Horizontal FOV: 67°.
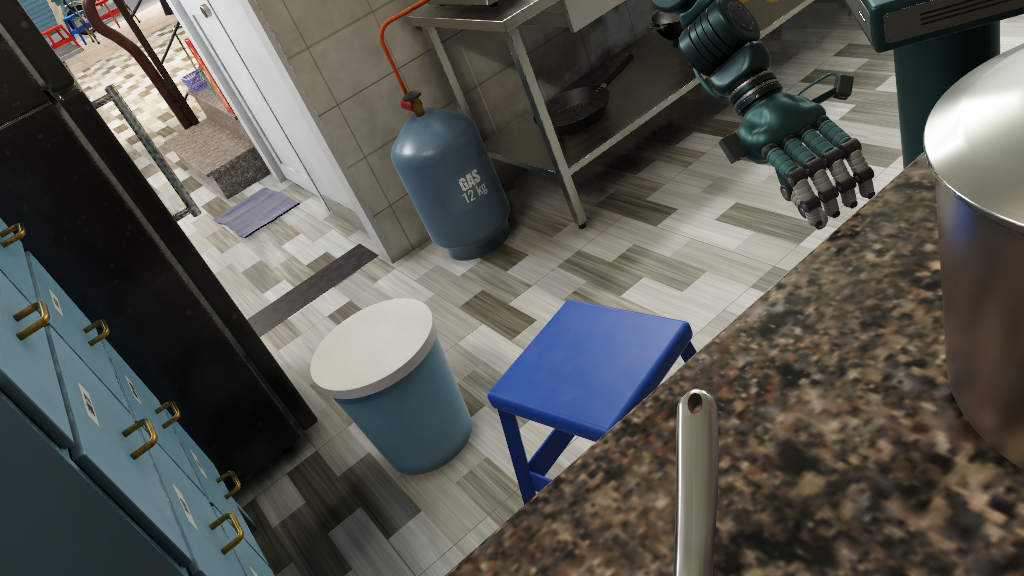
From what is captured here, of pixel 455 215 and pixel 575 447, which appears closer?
pixel 575 447

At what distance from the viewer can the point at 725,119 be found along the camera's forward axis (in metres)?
2.793

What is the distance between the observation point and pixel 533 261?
2.504 metres

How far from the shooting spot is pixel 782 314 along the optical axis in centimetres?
65.9

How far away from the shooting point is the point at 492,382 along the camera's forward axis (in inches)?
82.62

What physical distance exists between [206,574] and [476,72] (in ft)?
7.051

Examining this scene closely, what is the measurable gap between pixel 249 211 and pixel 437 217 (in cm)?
161.3

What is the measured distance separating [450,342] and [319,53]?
1.012m

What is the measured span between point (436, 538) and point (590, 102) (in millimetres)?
1668

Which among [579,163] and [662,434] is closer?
[662,434]

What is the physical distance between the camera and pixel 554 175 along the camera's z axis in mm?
2470

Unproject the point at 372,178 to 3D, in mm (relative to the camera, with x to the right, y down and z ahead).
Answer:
(-484, -380, 2683)

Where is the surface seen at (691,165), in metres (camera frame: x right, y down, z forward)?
(0.609, -0.416, 2.624)

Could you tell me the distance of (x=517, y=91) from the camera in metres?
2.908

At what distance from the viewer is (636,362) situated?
4.177 ft

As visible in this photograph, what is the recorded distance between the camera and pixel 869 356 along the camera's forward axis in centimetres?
59.0

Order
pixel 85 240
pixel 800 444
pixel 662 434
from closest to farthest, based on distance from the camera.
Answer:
pixel 800 444, pixel 662 434, pixel 85 240

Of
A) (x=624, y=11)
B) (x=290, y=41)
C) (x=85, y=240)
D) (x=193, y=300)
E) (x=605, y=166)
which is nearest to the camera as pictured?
(x=85, y=240)

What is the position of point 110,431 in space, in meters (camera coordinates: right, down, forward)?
(-0.548, 0.196, 1.054)

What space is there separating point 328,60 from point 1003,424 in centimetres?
234.2

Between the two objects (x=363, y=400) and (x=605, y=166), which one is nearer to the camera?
(x=363, y=400)

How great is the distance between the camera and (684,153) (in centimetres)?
270.6

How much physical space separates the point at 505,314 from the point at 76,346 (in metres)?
1.265
